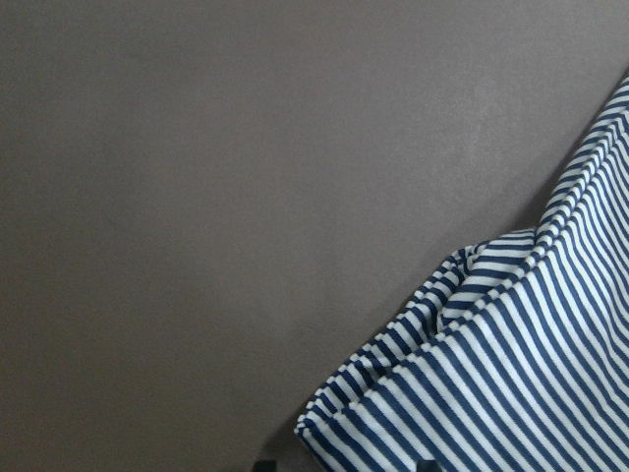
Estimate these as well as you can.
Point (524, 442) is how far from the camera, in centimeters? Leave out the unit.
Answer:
16.7
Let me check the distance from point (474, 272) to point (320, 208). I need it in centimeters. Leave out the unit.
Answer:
6.5
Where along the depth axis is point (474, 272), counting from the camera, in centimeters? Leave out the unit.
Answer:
17.8
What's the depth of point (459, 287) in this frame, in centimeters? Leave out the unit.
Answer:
17.8
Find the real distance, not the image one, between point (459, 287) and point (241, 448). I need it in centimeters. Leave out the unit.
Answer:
10.0
